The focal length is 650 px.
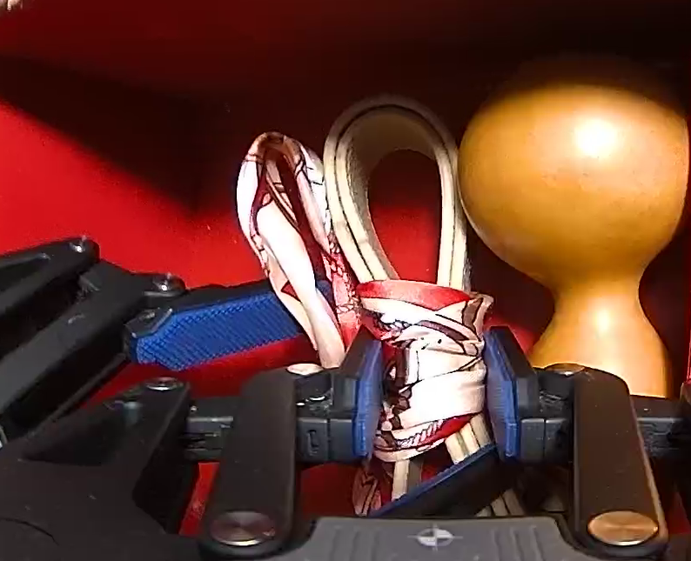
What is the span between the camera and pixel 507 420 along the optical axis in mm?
99

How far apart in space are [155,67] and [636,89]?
15.5 cm

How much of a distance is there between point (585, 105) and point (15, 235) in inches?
7.65

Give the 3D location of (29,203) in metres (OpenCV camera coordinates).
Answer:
(-0.118, -0.024, 0.218)

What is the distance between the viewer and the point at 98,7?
0.486ft

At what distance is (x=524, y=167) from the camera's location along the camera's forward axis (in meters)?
0.129

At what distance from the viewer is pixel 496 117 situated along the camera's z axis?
136mm

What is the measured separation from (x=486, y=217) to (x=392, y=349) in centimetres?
3.7

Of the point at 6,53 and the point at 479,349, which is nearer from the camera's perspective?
the point at 479,349

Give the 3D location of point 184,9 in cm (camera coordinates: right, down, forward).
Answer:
(-4.2, -6.6, 14.9)

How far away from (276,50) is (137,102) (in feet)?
0.311

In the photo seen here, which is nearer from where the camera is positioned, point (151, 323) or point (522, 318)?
point (151, 323)

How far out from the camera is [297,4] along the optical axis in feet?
0.473

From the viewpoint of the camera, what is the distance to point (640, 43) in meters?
0.141

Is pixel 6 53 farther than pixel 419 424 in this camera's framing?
Yes

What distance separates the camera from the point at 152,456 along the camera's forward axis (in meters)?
0.076

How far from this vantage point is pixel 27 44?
0.179 m

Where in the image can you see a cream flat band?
[452, 224]
